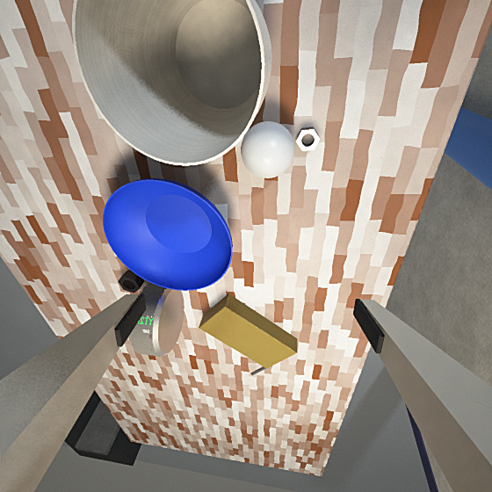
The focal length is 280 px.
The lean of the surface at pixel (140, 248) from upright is 48 deg.
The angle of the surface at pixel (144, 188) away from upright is 48 deg.
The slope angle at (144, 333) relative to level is 29 deg.
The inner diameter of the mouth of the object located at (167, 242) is 5.0 in.
